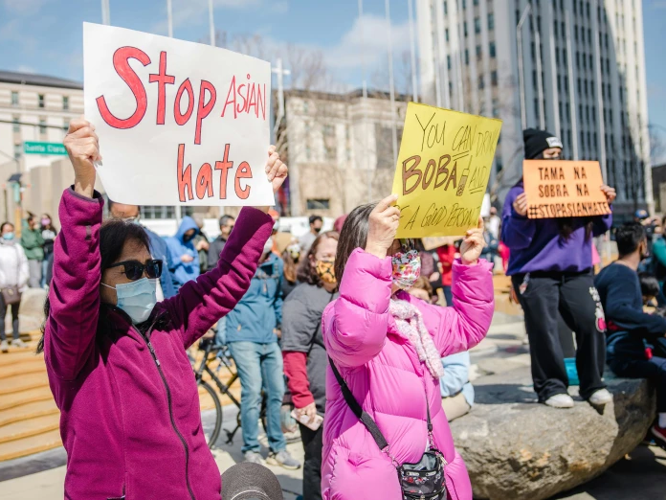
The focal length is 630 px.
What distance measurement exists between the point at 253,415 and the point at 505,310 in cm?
893

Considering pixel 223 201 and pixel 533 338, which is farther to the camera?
pixel 533 338

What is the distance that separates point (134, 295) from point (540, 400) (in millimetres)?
3379

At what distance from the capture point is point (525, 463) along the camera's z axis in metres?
4.08

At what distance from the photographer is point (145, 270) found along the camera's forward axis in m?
2.24

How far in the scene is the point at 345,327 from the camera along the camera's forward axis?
2.24 metres

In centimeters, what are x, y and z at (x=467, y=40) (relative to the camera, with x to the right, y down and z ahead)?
(1501, -2335, 7095)

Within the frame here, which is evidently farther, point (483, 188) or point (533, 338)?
point (533, 338)

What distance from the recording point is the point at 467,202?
9.83 feet

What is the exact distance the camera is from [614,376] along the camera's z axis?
5.29m

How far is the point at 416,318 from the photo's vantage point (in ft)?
8.94

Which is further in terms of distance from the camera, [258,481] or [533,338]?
[533,338]

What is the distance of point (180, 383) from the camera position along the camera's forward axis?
7.21 ft

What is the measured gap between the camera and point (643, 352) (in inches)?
208

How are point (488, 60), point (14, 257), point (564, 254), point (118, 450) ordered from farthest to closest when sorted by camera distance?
point (488, 60) > point (14, 257) > point (564, 254) > point (118, 450)

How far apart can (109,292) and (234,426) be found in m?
5.07

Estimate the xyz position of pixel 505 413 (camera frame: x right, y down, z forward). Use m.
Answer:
(1.18, 1.11, 4.33)

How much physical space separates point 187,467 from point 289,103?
34095mm

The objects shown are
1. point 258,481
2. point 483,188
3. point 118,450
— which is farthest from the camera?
point 483,188

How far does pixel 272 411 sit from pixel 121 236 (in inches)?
151

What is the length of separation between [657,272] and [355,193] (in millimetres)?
34626

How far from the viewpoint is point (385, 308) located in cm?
225

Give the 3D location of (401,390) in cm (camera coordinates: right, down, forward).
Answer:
(27, 55, 251)
